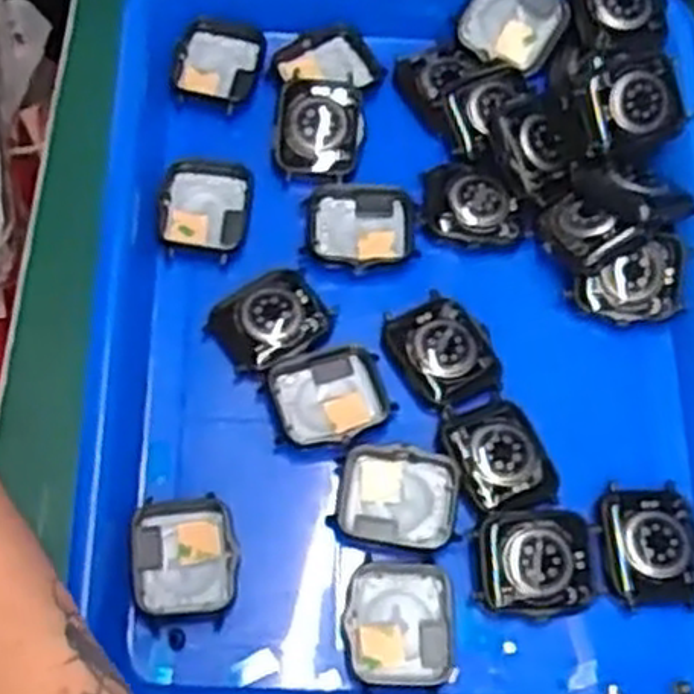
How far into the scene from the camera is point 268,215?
441mm

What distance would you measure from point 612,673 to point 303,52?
290 mm

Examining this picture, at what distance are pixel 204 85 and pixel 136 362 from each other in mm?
135

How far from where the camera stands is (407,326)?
0.416 m

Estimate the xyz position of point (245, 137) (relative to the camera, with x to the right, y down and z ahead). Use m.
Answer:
(-0.044, -0.090, 0.451)

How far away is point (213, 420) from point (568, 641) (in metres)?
0.156

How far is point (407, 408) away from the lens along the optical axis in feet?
1.333

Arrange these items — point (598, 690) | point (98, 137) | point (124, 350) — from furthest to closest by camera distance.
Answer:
point (98, 137) > point (124, 350) > point (598, 690)

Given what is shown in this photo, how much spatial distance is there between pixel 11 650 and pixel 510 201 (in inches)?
10.78

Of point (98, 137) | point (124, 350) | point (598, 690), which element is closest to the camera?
point (598, 690)

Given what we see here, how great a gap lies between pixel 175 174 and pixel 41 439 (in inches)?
4.97

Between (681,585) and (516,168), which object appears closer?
(681,585)

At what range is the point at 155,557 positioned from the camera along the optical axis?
37.0cm

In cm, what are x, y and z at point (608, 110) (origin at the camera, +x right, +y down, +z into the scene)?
(10.5, -9.5, 43.8)

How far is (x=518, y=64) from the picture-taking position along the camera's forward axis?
489 mm

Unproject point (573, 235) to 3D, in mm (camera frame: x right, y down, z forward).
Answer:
(91, -45, 431)

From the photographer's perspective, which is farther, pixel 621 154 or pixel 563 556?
pixel 621 154

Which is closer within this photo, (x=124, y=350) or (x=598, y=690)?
(x=598, y=690)

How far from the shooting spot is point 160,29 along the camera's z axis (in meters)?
0.460

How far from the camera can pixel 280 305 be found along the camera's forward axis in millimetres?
412

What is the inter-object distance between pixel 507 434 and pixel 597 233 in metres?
0.092

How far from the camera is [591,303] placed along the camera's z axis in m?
0.429

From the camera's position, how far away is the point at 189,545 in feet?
1.228
